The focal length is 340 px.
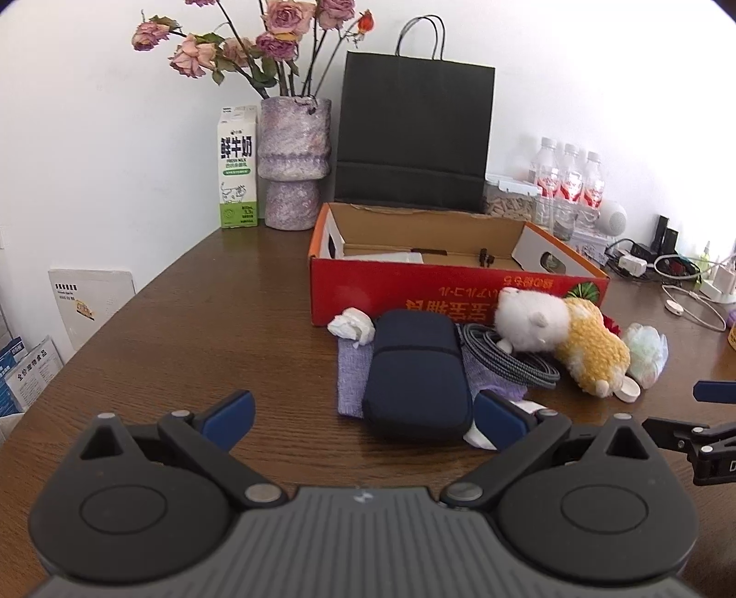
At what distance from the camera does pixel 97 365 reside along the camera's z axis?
247 mm

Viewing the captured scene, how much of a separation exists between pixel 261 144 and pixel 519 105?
0.511 meters

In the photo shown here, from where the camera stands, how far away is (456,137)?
1.657 feet

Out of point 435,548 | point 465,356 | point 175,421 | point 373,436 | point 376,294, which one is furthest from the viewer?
point 376,294

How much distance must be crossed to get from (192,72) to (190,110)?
0.853 ft

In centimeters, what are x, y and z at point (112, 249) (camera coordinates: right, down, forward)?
(-68.9, -16.1, 74.4)

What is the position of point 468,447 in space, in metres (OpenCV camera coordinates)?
(0.070, 0.094, 0.212)

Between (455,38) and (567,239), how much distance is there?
445 mm

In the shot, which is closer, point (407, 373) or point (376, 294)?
point (407, 373)

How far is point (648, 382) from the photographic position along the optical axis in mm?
245

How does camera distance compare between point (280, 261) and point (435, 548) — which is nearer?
point (435, 548)

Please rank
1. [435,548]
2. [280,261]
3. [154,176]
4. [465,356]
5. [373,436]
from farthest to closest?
[154,176] → [280,261] → [465,356] → [373,436] → [435,548]

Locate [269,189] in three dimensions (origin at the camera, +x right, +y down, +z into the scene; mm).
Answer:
(-173, -217, 584)

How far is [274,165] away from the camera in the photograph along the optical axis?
0.530 m

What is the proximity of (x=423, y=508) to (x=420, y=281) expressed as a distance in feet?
0.858

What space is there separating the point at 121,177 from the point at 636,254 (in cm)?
128.2

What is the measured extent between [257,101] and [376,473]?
687 millimetres

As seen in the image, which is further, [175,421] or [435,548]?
[175,421]

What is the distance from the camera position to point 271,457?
19.8 centimetres

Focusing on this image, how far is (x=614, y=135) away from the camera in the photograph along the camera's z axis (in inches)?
21.77

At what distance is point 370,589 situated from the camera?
0.037 meters

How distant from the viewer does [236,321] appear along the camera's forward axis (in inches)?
13.03

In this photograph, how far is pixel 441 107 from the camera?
48.6 centimetres
